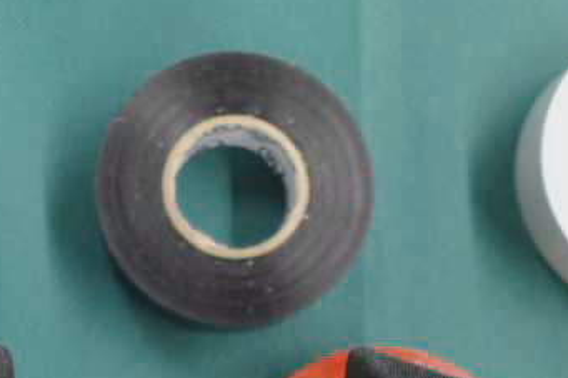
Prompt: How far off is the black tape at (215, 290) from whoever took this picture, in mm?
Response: 260 mm.

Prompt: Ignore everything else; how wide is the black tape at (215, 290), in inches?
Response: 2.7 in.

